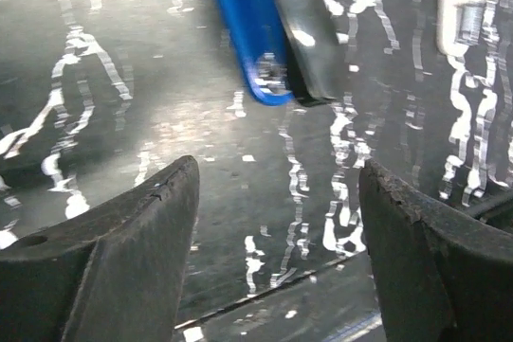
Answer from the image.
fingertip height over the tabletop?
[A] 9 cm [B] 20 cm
A
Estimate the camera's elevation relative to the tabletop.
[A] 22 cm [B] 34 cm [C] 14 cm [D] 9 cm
A
